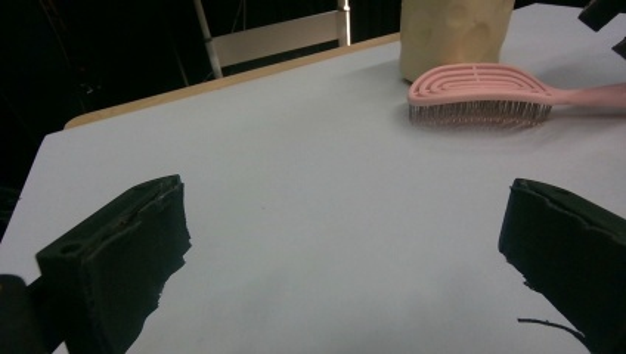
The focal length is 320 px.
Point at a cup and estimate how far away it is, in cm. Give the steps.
Location: (452, 30)
Edges: (400, 40), (502, 40)
Size in the image = 502 - 400 = 102 px
Real size ≈ 9.7 cm
Distance from the camera = focal length * real size / size in the image = 320 * 9.7 / 102 = 30.4 cm
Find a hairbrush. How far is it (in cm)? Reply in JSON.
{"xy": [477, 93], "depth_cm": 25.8}
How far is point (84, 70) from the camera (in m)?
1.513
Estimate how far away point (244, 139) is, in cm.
30.2
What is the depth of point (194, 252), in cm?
19.8
